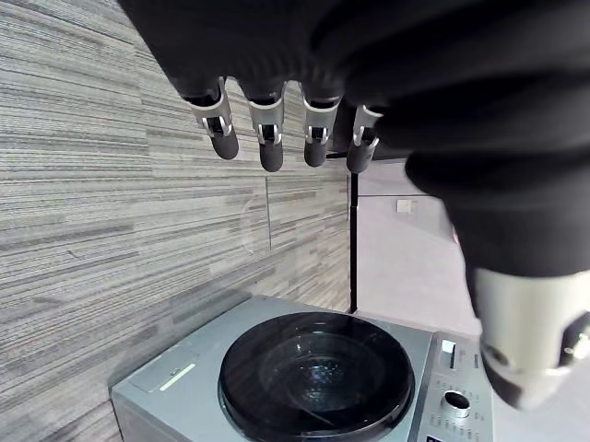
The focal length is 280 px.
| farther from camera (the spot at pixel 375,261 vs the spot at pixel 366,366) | The spot at pixel 375,261. |
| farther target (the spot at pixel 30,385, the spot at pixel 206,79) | The spot at pixel 30,385. |
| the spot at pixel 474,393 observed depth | 0.520 meters. |
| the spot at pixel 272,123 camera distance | 0.147 meters. |
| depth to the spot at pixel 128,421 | 0.566 meters. |
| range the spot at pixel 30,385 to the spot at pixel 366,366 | 0.682 meters. |
